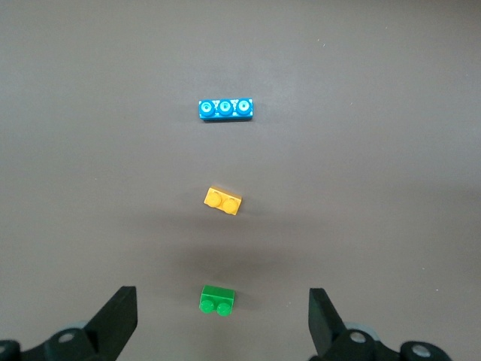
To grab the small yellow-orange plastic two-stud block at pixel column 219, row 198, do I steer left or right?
left
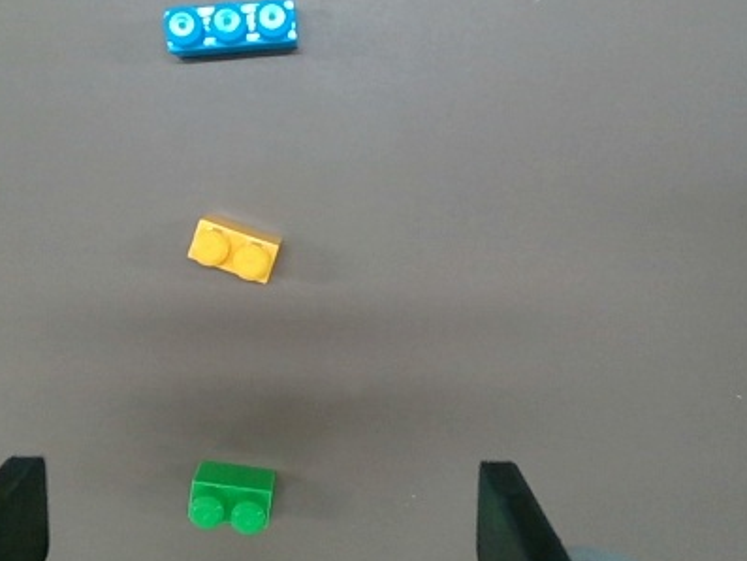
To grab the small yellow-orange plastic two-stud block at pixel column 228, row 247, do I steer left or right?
left
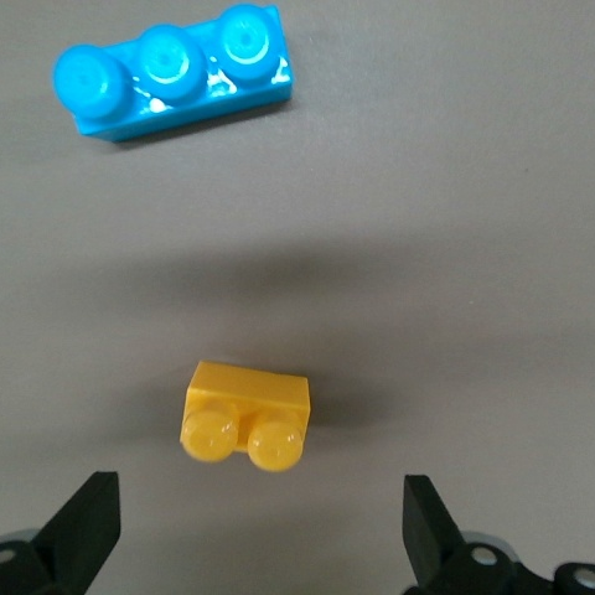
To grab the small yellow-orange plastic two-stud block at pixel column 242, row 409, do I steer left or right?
left
